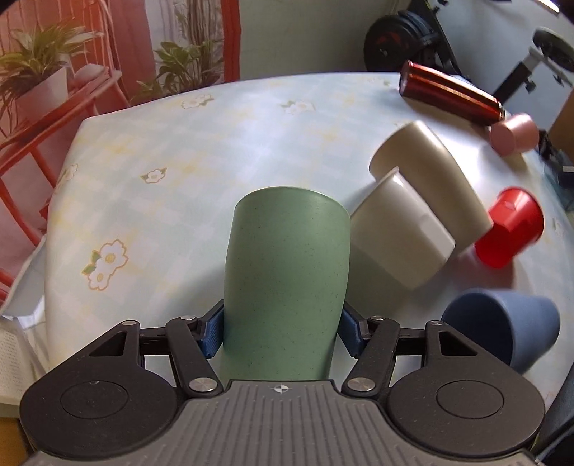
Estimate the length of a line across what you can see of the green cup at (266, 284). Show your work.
True span ≈ 5.6 cm
Opposite edges: (224, 282), (345, 289)
Apparent span = √((345 − 224)² + (289 − 282)²) = 121 px
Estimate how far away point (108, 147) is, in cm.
25.9
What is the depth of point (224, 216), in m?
0.210
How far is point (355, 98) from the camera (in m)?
0.336
